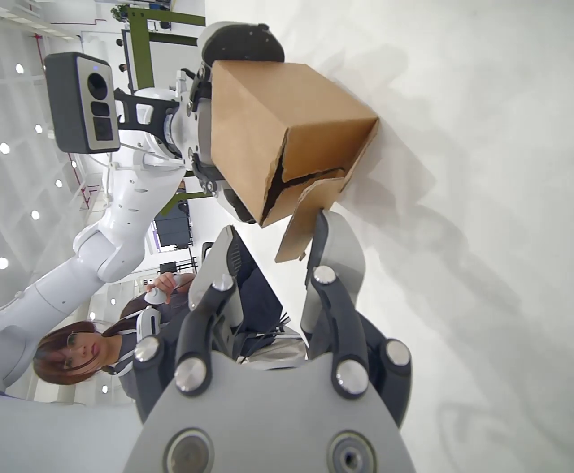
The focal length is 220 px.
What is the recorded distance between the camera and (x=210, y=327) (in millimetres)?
70

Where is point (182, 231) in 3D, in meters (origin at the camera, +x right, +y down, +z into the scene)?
(-2.385, 0.226, 5.187)

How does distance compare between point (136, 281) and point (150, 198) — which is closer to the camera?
point (150, 198)

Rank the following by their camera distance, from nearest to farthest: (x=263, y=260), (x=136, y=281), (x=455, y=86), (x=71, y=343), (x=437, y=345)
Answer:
(x=455, y=86), (x=437, y=345), (x=263, y=260), (x=71, y=343), (x=136, y=281)

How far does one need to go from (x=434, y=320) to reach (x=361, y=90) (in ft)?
0.541

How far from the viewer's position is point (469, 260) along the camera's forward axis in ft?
0.349

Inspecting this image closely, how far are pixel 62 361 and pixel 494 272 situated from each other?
3.486ft

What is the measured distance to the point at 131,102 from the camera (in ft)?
0.646

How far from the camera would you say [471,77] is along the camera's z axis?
9.1 cm

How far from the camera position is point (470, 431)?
114 millimetres

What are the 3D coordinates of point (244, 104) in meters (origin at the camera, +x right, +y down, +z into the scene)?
(-0.020, -0.067, 0.120)

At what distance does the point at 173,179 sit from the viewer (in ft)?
1.131

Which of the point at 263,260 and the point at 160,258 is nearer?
the point at 263,260

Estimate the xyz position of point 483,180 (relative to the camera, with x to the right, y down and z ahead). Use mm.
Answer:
(98, -20, 95)

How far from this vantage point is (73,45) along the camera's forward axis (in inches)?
180.17

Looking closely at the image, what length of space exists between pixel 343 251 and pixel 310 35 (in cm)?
19.9

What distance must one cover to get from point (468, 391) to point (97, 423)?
456 millimetres

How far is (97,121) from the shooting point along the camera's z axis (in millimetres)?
149

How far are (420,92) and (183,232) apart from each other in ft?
18.522

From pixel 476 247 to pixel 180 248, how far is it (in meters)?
5.983

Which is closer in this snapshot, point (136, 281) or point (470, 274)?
point (470, 274)

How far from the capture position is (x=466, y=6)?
0.084 metres

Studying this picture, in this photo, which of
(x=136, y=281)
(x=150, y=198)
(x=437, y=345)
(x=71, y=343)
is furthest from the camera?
(x=136, y=281)
